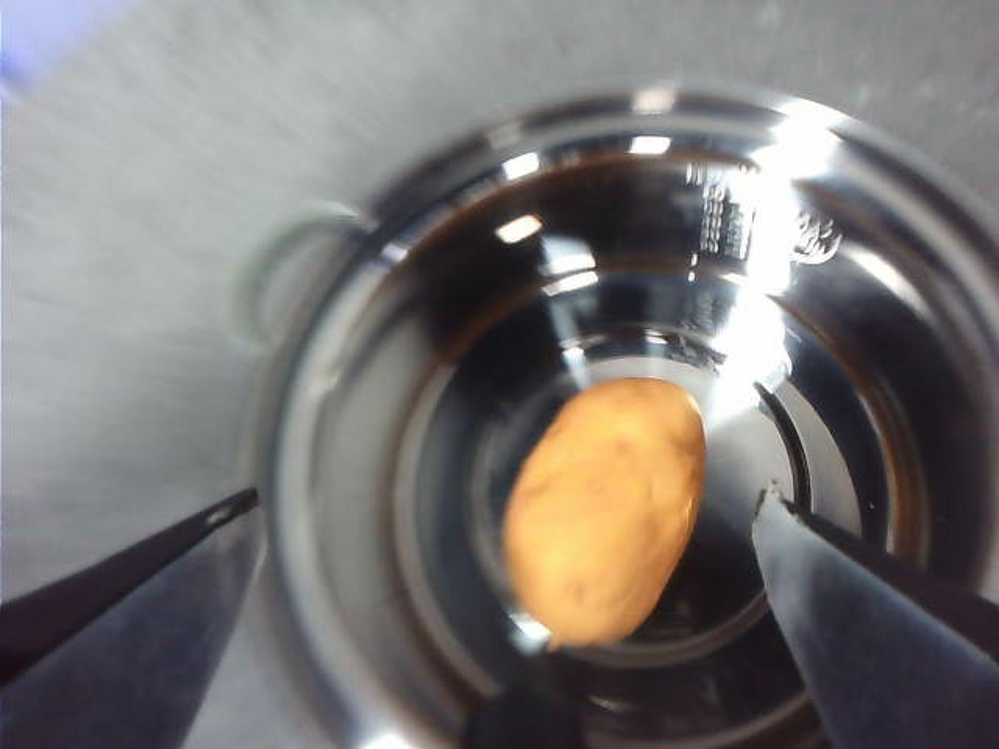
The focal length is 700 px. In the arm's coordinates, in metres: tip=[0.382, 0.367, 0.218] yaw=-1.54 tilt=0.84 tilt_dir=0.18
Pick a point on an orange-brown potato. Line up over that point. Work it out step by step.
Orange-brown potato: at (604, 506)
Going straight down, the gripper lands at: (559, 590)
Error right in the image ≈ 0.016 m
Error up in the image ≈ 0.024 m
Image right, in the arm's axes = (cos(yaw), sin(yaw)) = (cos(-1.54), sin(-1.54)) = (0.031, -1.000)
Image up, in the arm's axes = (-sin(yaw), cos(yaw)) = (1.000, 0.031)
Move = error right × image right + error up × image up = 0.016 × (0.031, -1.000) + 0.024 × (1.000, 0.031) = (0.024, -0.015) m
Target = tip + move = (0.382, 0.367) + (0.024, -0.015) = (0.406, 0.352) m
Length of the move = √(0.024² + (-0.015)²) = 0.028 m
Lined up before moving (within 0.02 m)? 0.028 ≥ 0.02, so no
